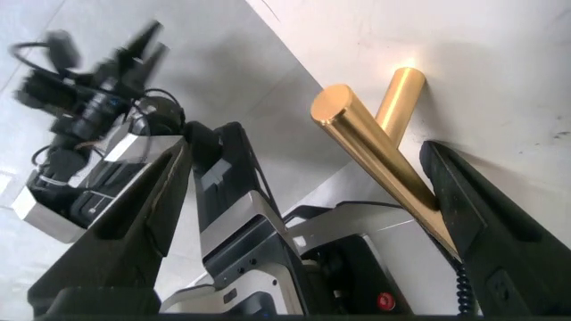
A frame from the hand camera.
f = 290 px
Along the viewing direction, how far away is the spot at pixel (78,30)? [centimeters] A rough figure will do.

55 cm.

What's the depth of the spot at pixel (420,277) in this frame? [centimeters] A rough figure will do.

48 cm.

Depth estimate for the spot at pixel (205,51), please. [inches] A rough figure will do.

25 in.

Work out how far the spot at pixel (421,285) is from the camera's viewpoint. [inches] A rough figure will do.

19 in.

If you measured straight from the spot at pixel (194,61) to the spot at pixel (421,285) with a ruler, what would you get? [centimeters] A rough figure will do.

61 cm.

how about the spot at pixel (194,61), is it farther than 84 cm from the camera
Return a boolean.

False

